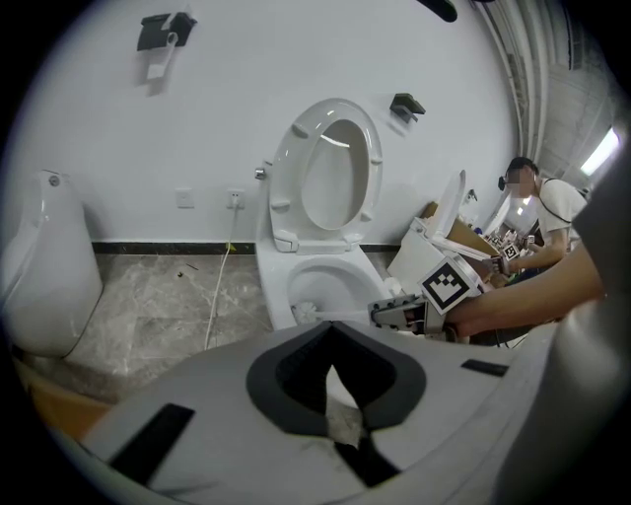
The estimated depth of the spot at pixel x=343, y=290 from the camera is 55.1 cm.
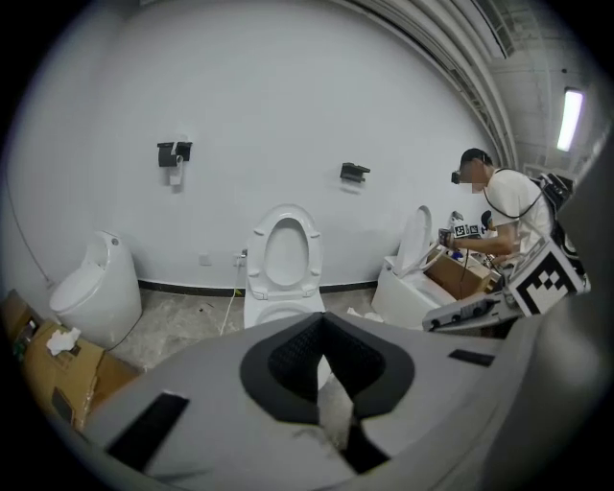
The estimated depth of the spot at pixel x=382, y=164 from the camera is 96.2 cm.
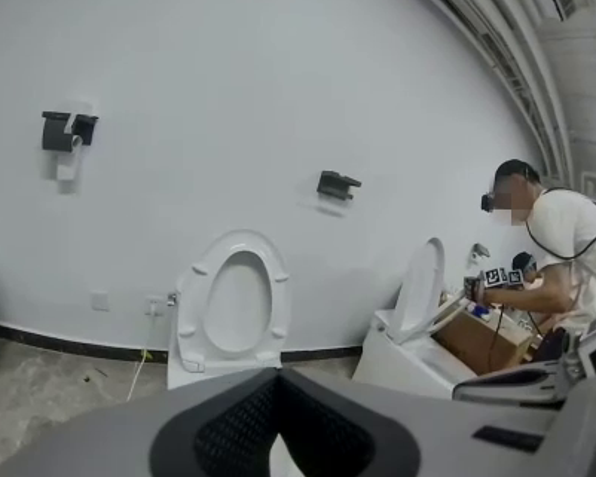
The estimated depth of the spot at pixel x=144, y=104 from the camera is 64.1 cm.
